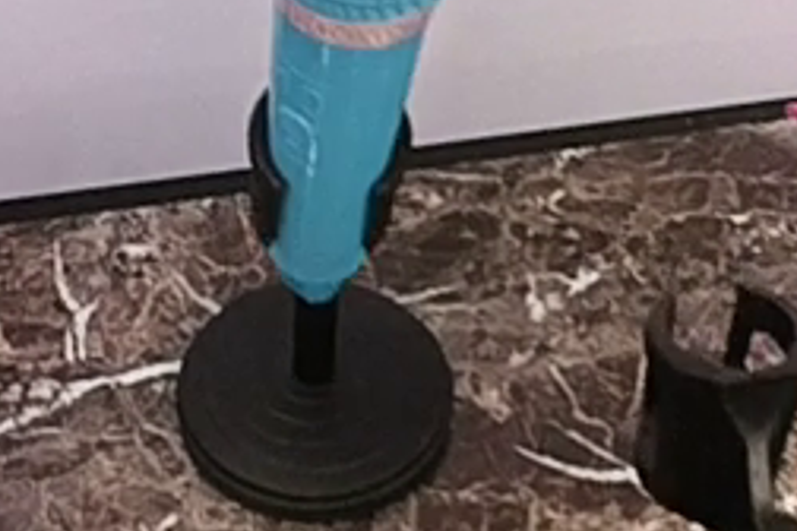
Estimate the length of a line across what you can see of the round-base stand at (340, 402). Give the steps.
Real size ≈ 10.8 cm
Opposite edges: (178, 402), (450, 402)
Size in pixels = 450 - 178 = 272 px
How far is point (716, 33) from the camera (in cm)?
59.7
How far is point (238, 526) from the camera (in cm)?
38.2
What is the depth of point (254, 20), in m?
0.494
